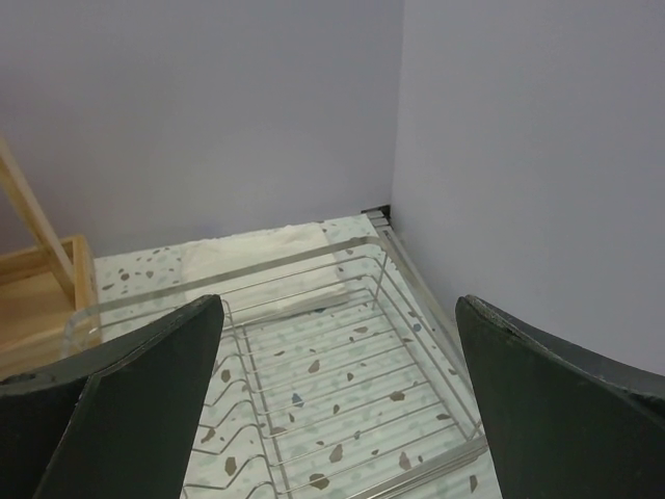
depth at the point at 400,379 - 52 centimeters.
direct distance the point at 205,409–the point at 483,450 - 33 centimeters.
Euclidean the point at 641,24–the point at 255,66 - 50 centimeters.
